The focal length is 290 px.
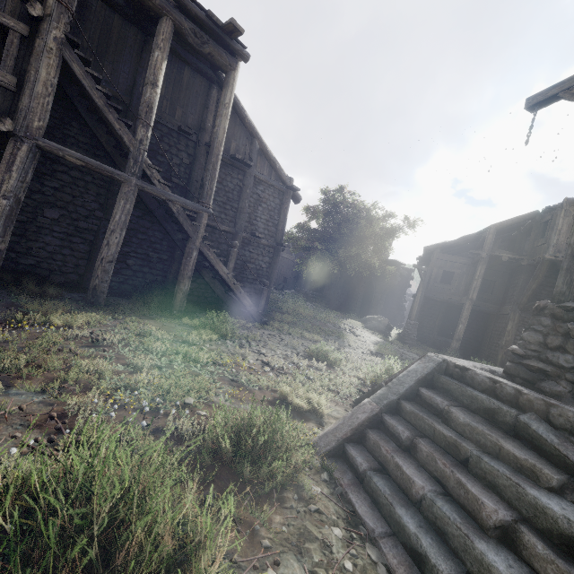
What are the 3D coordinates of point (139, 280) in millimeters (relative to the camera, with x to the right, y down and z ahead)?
(-5639, -257, 10969)

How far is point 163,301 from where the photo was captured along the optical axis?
10102 mm

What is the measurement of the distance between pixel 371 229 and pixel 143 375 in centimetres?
2102

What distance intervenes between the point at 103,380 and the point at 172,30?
9.92m

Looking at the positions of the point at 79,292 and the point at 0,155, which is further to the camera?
the point at 0,155

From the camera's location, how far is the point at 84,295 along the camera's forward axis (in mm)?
9078

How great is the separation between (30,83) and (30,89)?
0.40 feet

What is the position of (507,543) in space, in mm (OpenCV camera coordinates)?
(1788, 2086, 2330)

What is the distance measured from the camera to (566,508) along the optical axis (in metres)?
2.26

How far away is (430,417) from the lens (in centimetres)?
355

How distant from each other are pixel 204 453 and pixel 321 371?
5.08 m

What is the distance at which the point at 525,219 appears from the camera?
647 inches

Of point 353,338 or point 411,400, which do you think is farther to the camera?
point 353,338

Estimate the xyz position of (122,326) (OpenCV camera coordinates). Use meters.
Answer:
(-3.78, 0.92, 6.59)

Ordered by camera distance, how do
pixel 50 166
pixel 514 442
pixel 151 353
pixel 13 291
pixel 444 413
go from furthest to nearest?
pixel 50 166, pixel 13 291, pixel 151 353, pixel 444 413, pixel 514 442

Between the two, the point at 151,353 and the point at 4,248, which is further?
the point at 4,248

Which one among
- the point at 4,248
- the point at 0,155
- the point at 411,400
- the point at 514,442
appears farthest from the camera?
the point at 0,155

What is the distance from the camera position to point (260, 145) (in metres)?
13.2

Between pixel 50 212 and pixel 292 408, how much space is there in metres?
9.53

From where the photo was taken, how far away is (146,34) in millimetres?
9812

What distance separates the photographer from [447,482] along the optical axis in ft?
9.35

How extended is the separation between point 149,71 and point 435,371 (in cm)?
1045

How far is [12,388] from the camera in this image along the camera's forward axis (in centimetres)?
346
